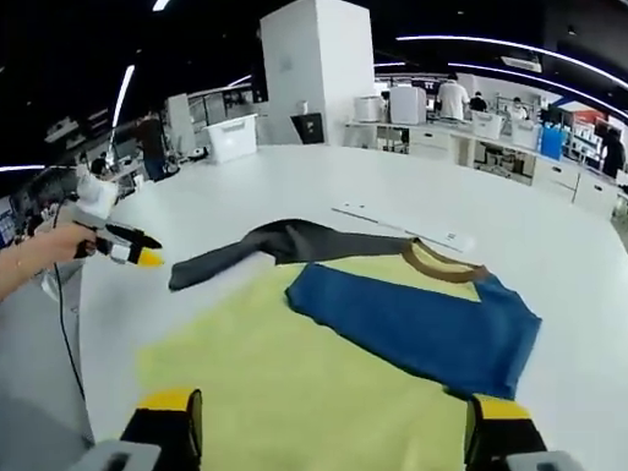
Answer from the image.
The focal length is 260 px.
### Give the depth of point (262, 385) relative to the camera.
a) 31.1 inches
b) 60.1 inches
c) 8.3 inches
d) 16.1 inches
c

### Let me know the depth of point (382, 136).
a) 289.3 inches
b) 136.8 inches
b

### how far away is point (316, 111) from the camera in this shot
a) 103.3 inches
b) 64.7 inches
a

